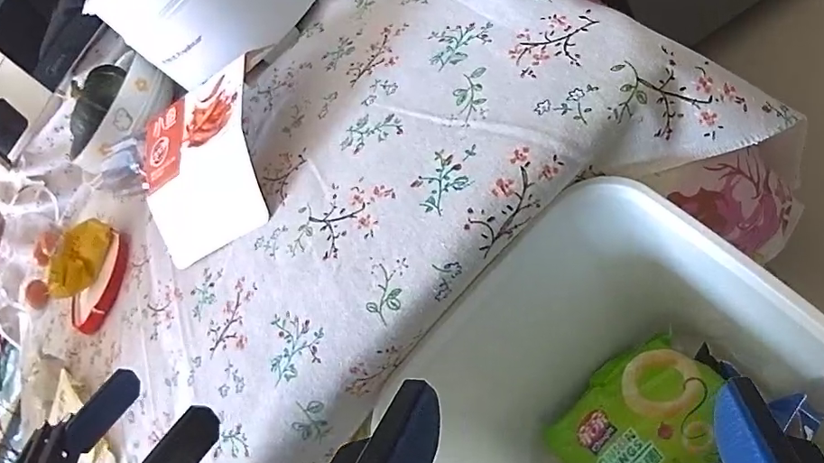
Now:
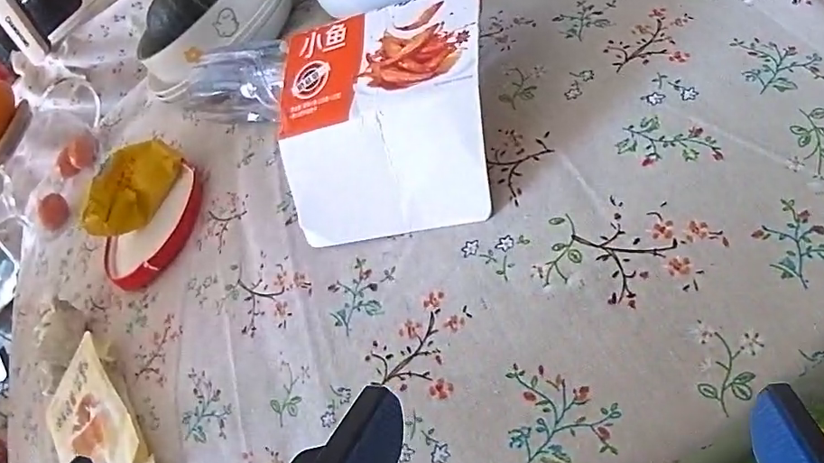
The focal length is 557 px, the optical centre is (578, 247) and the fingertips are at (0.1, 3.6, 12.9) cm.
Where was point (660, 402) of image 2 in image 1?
[344, 321]
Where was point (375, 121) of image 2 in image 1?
[193, 171]
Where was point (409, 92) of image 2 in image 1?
[209, 145]
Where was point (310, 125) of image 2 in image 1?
[161, 184]
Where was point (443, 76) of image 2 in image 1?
[225, 128]
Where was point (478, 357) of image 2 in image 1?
[258, 315]
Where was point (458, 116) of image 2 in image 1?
[234, 155]
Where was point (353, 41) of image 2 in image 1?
[179, 117]
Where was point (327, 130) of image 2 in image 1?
[169, 184]
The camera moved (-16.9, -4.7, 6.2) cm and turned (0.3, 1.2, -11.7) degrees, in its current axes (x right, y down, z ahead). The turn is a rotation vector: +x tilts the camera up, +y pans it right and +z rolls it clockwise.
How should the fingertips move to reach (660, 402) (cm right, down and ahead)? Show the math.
In image 1: (344, 321)
Lens distortion: too large to triangulate
Depth by eye: about 21.2 cm
Right of the camera: about 3.2 cm
Down from the camera: about 6.1 cm
Offset = (right, down, depth) - fingertips = (3.2, 6.1, 21.2) - (0.1, 3.6, 12.9) = (3.1, 2.5, 8.3) cm
Between the fingers? no
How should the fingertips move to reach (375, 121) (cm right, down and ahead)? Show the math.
In image 1: (193, 171)
Lens distortion: too large to triangulate
Depth by eye: about 26.6 cm
Right of the camera: about -10.4 cm
Down from the camera: about -6.4 cm
Offset = (right, down, depth) - fingertips = (-10.4, -6.4, 26.6) - (0.1, 3.6, 12.9) = (-10.5, -10.0, 13.7) cm
Between the fingers? no
